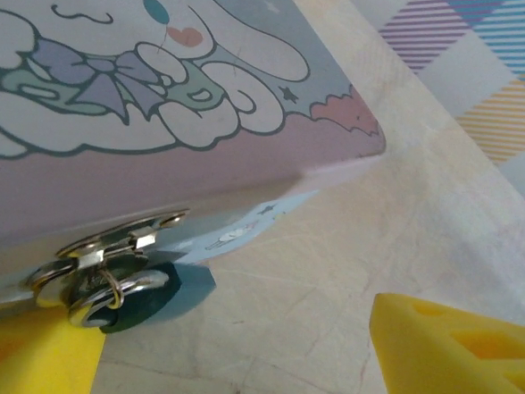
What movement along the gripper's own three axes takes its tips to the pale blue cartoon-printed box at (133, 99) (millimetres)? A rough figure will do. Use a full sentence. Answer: Measured from the fingertips in the gripper frame, the pale blue cartoon-printed box at (133, 99) lies 17 mm to the left, 60 mm up and 13 mm back.
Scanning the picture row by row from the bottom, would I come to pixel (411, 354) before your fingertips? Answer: Yes.
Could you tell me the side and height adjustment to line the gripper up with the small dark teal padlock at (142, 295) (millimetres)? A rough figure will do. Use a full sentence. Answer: Depth aside, aligning with the small dark teal padlock at (142, 295) needs a move of 21 mm to the left and 16 mm up.
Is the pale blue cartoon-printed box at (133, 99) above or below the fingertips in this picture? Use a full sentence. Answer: In the picture, the pale blue cartoon-printed box at (133, 99) is above the fingertips.
